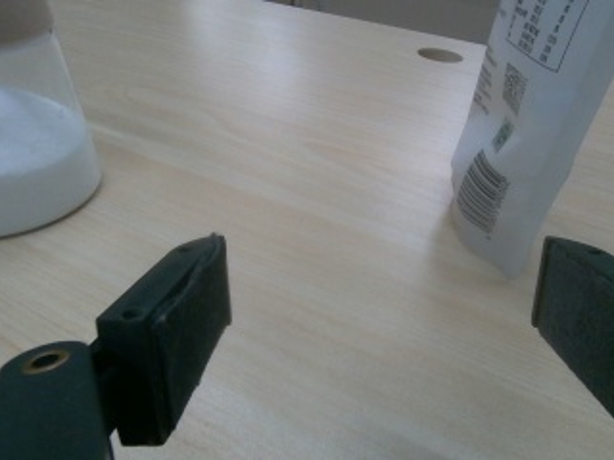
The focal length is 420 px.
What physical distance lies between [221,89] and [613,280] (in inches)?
12.32

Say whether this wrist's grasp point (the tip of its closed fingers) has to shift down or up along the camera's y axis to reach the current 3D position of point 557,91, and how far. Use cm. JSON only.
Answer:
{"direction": "up", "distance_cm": 5.2}

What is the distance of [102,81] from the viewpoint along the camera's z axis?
33.6 centimetres

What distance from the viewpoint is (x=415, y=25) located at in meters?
1.575

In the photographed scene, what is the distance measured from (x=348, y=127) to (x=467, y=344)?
18.3 centimetres

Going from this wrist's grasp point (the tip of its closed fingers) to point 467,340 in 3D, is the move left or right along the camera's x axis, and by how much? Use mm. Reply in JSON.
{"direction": "right", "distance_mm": 42}

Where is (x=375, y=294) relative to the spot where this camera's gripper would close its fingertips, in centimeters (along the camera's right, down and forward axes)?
(1.0, 2.0, 5.9)

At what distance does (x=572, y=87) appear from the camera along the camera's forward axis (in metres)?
0.124

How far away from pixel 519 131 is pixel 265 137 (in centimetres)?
16.5

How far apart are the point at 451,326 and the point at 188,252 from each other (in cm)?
11.3

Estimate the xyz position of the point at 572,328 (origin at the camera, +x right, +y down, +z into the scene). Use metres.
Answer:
(0.054, 0.020, 0.080)

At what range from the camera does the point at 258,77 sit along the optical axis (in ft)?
1.170

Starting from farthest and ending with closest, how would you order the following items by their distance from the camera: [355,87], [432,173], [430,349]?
[355,87] → [432,173] → [430,349]

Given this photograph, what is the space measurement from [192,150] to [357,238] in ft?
0.399

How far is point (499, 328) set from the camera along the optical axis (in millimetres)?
157

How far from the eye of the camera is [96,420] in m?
0.049

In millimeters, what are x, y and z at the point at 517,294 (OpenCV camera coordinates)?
(90, 28, 171)

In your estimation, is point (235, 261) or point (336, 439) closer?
point (336, 439)

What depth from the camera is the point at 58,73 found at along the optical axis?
0.587ft

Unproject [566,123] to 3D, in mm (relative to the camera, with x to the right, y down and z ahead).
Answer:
(86, -35, 131)

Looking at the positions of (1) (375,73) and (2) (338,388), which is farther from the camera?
(1) (375,73)

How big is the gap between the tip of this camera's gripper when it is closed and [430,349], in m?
0.060

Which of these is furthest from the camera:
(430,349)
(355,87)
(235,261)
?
(355,87)

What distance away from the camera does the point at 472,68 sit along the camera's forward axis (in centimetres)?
40.6

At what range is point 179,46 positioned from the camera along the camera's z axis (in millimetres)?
411

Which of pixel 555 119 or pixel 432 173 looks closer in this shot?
pixel 555 119

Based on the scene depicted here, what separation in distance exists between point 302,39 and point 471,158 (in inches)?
12.95
